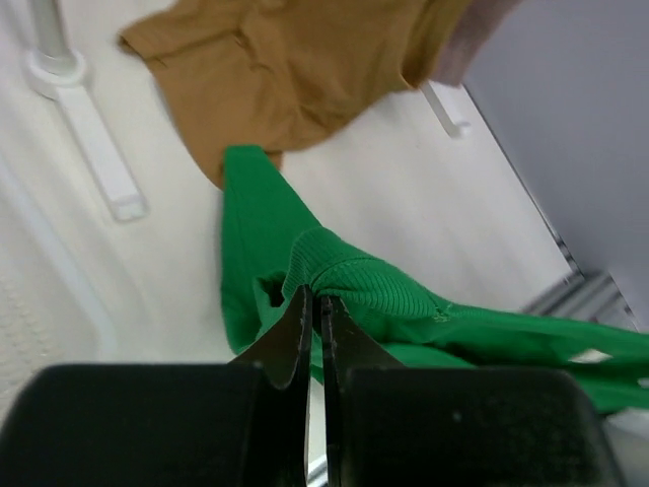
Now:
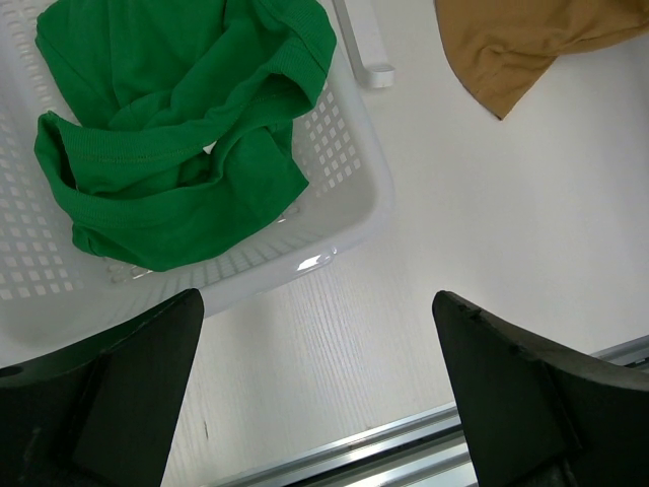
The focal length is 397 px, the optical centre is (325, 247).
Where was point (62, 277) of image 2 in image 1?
out of view
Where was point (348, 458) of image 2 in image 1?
out of view
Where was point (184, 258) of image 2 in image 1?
out of view
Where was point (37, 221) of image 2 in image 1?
out of view
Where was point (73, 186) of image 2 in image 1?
out of view
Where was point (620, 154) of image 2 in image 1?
[377, 224]
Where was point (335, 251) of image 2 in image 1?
hidden
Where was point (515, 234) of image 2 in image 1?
hidden
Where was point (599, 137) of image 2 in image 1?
[357, 214]
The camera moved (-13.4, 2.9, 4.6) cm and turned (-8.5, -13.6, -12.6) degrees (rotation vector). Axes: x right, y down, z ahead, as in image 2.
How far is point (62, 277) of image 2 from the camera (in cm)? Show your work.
Match in image 1: out of view, so can't triangulate
Estimated depth ≈ 28.9 cm
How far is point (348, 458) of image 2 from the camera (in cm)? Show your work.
Match in image 1: out of view, so can't triangulate
Estimated depth ≈ 35.2 cm
